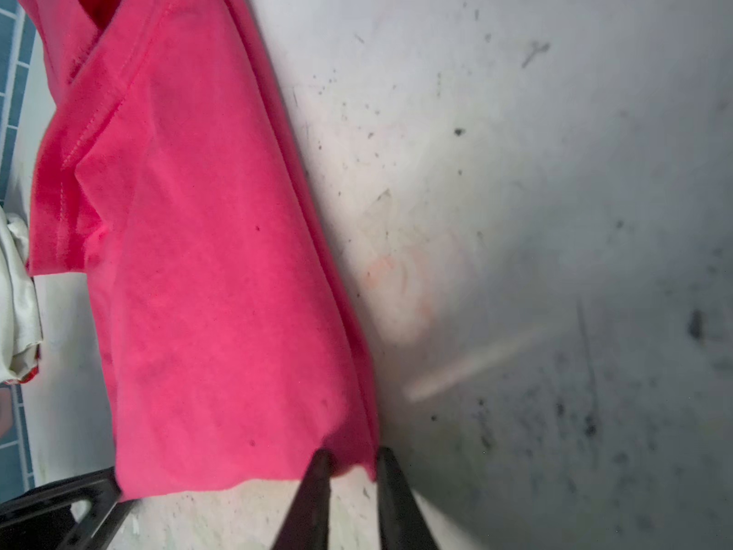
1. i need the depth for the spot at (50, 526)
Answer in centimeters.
16.7 centimeters.
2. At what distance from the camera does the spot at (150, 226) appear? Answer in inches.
5.6 inches.
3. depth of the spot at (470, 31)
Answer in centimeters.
8.1 centimeters.
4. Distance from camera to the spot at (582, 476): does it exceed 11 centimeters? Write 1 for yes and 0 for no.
0
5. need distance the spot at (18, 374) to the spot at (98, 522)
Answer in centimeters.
37.5 centimeters.
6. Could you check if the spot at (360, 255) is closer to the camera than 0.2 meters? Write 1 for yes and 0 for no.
1
